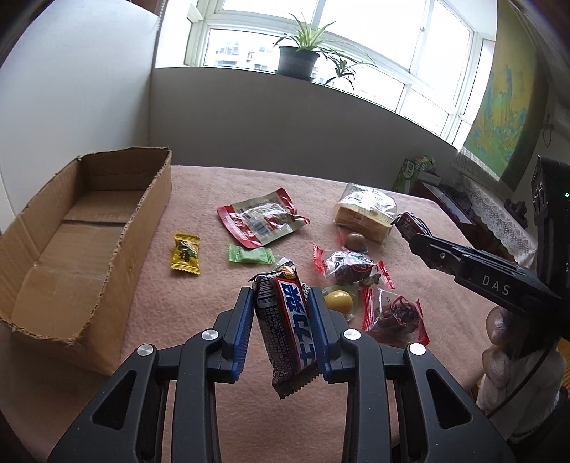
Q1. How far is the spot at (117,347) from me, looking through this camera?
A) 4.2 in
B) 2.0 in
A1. A

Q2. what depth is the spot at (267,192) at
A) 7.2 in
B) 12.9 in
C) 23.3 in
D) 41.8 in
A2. B

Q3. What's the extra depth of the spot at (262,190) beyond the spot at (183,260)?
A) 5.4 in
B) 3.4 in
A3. A

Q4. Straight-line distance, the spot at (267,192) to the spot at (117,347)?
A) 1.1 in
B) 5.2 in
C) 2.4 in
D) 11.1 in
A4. D

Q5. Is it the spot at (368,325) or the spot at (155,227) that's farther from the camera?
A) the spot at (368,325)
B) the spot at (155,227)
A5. B

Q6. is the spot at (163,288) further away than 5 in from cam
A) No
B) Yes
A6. B

